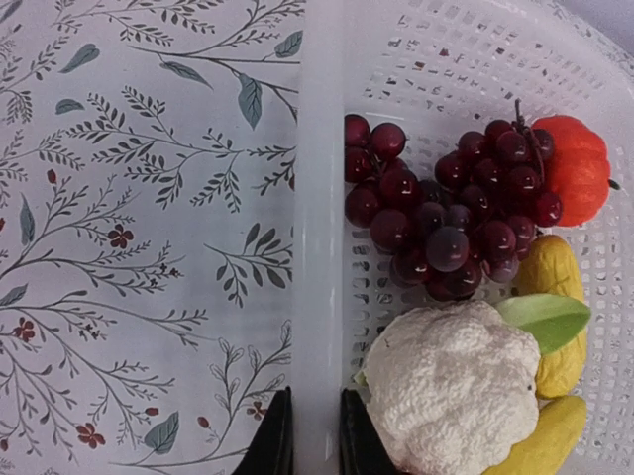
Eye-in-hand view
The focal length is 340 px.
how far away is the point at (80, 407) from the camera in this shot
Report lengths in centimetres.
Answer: The point at (80, 407) sits about 15.1 cm away.
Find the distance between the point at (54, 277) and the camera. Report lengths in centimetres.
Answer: It's roughly 15.8 cm from the lens.
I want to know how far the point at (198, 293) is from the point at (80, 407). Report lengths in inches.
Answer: About 4.3 in.
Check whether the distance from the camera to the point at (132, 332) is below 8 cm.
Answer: no
